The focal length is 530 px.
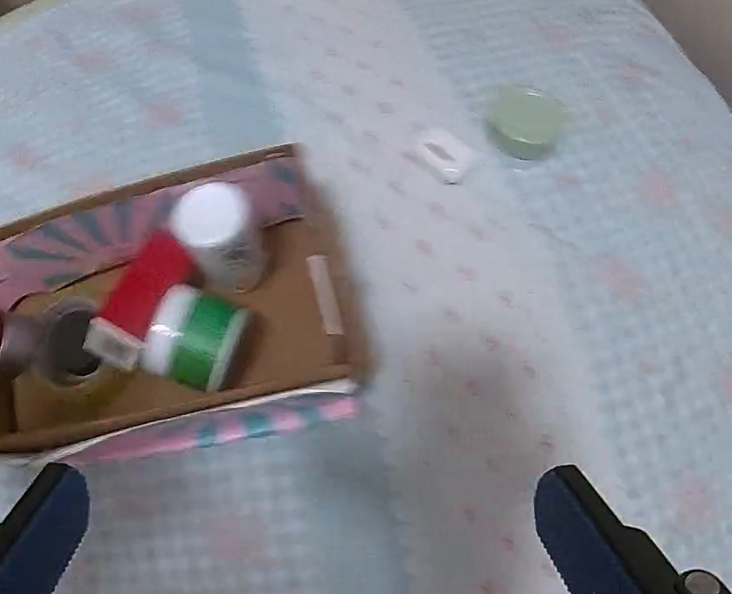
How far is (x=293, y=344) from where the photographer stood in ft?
1.317

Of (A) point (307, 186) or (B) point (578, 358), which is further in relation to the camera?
(B) point (578, 358)

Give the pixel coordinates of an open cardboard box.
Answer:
(125, 417)

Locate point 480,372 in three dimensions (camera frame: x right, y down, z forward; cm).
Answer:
(8.7, 5.6, 39.3)

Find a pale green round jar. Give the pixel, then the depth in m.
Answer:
(525, 123), 0.435 m

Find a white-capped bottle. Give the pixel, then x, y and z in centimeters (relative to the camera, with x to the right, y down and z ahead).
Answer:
(216, 236), at (-9.3, -3.9, 32.4)

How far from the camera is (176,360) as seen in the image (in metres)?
0.338

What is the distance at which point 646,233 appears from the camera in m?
0.431

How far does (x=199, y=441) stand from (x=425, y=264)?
223 millimetres

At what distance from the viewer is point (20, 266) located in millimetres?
374

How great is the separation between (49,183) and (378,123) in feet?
1.098

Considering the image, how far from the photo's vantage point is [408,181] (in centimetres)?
45.4

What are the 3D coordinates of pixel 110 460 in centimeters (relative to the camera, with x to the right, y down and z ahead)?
(-19.6, 12.7, 36.3)

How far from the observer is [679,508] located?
1.121 feet

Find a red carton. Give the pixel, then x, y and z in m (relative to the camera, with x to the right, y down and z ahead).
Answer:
[151, 283], at (-0.150, -0.010, 0.353)

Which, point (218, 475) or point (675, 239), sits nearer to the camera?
point (218, 475)

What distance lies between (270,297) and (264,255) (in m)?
0.036

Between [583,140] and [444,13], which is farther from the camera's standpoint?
[444,13]

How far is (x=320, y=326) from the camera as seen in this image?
40.7 cm

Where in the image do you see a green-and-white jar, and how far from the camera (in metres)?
(199,339), 0.339 metres

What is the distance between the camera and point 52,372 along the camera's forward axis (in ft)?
1.156

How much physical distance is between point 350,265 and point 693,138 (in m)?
0.396
